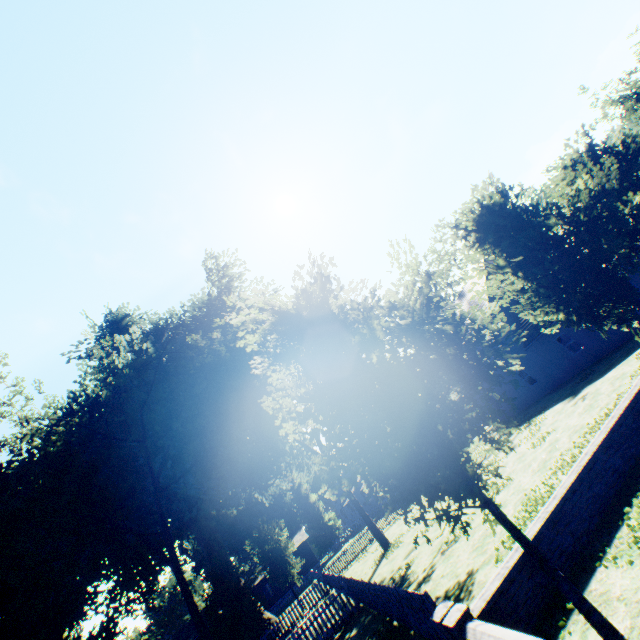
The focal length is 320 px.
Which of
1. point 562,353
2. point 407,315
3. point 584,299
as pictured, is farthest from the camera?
point 562,353

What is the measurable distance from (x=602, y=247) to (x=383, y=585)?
11127 millimetres

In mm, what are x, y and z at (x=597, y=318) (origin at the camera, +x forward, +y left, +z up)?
(8609, -7466, 40)

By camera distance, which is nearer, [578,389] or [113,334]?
[578,389]

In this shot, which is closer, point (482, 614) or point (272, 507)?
point (482, 614)

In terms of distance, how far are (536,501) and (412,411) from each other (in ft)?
26.6

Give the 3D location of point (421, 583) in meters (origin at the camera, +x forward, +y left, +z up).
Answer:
(11.64, -3.69, -9.59)

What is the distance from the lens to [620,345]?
1930cm

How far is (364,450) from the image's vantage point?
5668mm

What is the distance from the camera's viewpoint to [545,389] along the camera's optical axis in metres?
24.9

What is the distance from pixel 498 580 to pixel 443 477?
2809mm

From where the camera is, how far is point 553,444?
13352 mm

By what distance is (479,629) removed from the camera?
5082 mm

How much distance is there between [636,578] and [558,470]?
6643 millimetres

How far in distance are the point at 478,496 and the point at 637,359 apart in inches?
589

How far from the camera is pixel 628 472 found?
289 inches

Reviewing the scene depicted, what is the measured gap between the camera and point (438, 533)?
50.7 ft

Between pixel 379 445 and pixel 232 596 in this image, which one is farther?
pixel 232 596

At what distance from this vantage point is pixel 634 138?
11789 mm

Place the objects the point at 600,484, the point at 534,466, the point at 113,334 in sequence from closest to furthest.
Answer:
the point at 600,484 → the point at 534,466 → the point at 113,334

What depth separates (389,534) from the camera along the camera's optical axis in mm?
26500

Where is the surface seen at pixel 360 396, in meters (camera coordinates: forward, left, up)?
(6.26, -0.79, -1.50)

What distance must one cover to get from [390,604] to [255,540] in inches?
990
